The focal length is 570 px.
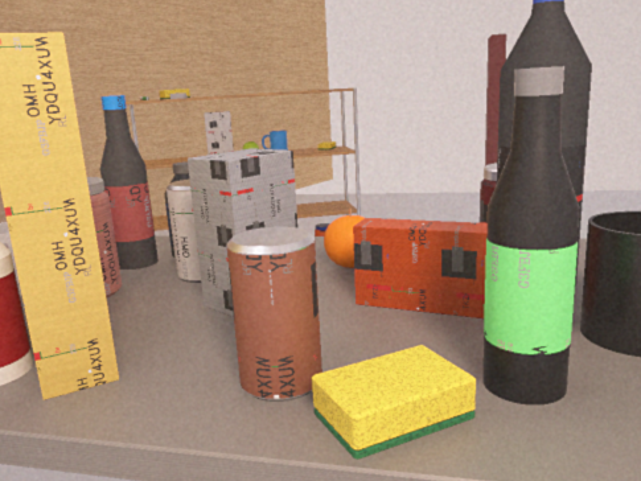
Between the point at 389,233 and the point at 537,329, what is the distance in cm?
21.0

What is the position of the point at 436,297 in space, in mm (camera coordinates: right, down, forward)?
(116, 57, 575)

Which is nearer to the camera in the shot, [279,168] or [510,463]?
[510,463]

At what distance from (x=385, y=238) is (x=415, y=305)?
7.6 cm

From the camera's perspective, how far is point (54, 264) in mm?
433

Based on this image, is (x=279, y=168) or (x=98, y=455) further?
(x=279, y=168)

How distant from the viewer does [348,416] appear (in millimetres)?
358

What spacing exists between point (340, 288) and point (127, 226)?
309 millimetres

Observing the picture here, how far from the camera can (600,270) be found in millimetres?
482

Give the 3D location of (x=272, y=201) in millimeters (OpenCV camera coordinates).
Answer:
(-49, -40, 594)

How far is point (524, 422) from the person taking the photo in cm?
39.2

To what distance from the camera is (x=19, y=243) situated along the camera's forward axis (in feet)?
1.370

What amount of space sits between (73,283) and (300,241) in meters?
0.184

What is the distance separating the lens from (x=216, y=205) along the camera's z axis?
0.573 m

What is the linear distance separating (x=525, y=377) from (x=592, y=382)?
70 mm

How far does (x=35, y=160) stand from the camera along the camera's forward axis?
1.351ft

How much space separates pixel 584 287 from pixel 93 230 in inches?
16.45

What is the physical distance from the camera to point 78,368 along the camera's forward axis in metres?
0.457

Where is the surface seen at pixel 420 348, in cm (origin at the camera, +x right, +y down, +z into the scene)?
(7.6, 8.2, 43.7)

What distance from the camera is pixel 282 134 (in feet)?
7.198

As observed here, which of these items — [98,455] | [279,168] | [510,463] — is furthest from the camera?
[279,168]

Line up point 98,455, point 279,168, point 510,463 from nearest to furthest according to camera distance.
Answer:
point 510,463 → point 98,455 → point 279,168
